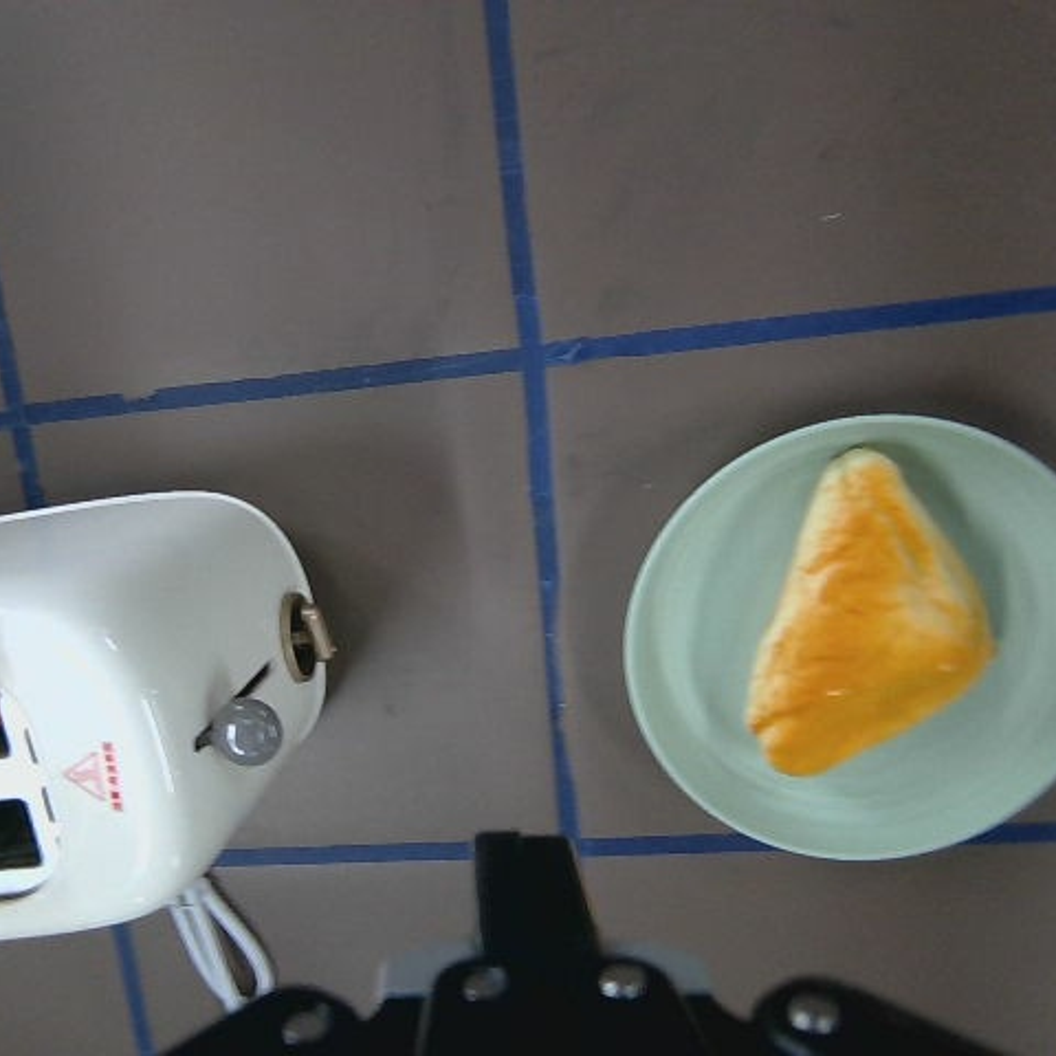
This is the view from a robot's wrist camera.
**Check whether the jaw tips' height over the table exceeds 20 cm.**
yes

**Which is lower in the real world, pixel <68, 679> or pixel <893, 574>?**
pixel <893, 574>

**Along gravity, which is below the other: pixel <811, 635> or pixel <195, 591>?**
pixel <811, 635>

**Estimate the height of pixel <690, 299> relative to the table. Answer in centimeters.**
0.0

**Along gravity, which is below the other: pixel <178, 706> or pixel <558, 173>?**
pixel <558, 173>

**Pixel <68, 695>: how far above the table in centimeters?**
16.2

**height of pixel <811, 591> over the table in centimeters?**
3.6

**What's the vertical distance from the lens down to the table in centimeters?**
44.6

